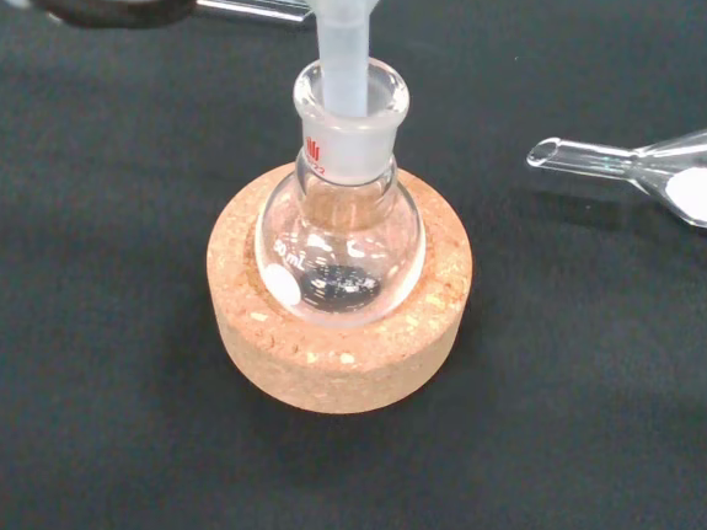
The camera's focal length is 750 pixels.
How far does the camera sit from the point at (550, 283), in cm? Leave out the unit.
25.7
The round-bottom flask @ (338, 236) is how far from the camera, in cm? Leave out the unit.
19.9
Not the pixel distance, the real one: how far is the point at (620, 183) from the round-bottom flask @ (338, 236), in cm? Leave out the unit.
13.8
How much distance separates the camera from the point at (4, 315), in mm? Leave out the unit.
239
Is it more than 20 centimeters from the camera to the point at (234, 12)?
yes
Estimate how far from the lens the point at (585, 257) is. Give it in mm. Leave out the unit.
264
